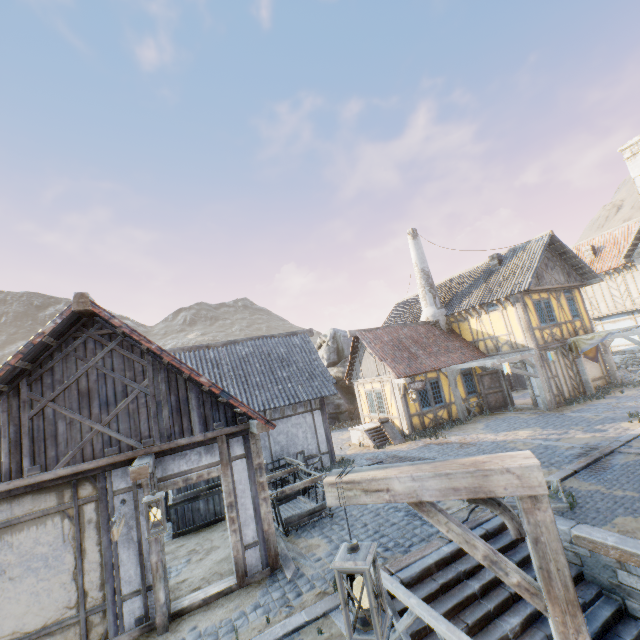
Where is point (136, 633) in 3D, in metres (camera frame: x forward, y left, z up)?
(5.60, 3.21, -5.49)

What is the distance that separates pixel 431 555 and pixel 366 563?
5231mm

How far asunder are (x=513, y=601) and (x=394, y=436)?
9.87 m

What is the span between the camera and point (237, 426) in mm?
6820

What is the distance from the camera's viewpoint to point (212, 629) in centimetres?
543

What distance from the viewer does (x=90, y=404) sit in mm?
5930

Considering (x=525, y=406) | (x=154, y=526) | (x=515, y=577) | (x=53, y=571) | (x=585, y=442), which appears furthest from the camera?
(x=525, y=406)

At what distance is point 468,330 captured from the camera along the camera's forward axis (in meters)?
19.3

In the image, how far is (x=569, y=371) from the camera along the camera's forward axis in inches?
656

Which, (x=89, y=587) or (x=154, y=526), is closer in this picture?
(x=154, y=526)

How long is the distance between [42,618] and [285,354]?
10.1m

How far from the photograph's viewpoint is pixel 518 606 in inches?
218

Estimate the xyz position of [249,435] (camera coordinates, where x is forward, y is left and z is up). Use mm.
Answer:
(7168, 1579, -2587)

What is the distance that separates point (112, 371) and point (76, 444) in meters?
1.36

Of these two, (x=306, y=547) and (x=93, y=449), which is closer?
(x=93, y=449)

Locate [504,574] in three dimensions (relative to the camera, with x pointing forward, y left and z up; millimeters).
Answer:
(2123, -1224, -1688)

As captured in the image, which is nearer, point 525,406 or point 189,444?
point 189,444

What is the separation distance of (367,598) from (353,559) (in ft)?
0.96

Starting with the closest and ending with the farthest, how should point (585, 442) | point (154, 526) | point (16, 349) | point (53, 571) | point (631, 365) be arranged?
point (154, 526), point (53, 571), point (585, 442), point (631, 365), point (16, 349)

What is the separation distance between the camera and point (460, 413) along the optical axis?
1666 centimetres

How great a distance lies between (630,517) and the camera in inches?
244

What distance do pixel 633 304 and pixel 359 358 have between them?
63.1ft

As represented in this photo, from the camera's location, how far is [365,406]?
18.5 metres
